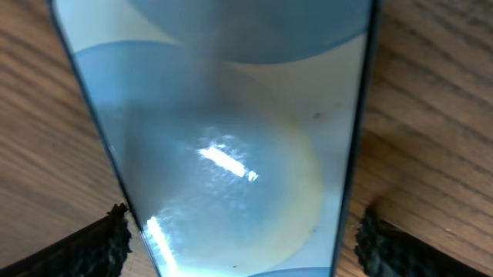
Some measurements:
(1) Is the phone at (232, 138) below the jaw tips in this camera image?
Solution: no
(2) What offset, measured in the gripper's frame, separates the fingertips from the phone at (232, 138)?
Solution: left: 0.003 m / up: 0.040 m / back: 0.005 m
